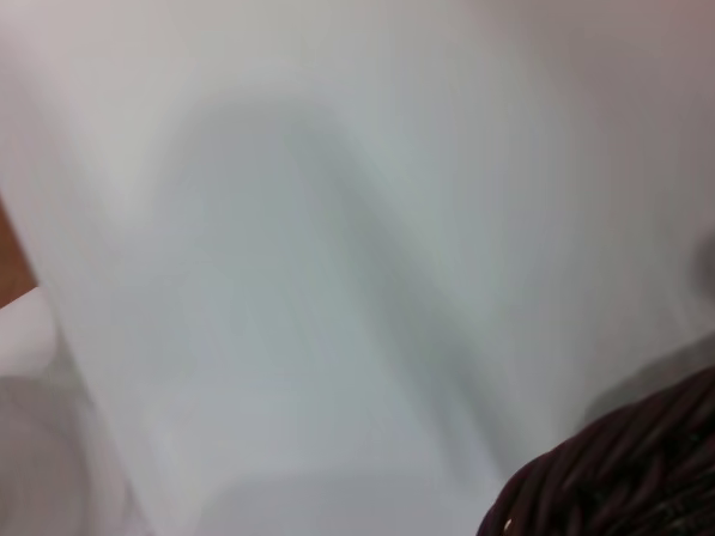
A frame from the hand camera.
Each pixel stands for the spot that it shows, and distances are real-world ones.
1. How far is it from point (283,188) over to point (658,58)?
12.8 cm
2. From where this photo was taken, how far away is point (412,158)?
24.2 cm
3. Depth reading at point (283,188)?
24.9 cm
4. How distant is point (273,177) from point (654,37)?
13.2 cm
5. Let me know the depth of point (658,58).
23.2 cm
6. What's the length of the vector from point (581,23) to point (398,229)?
8.9 cm
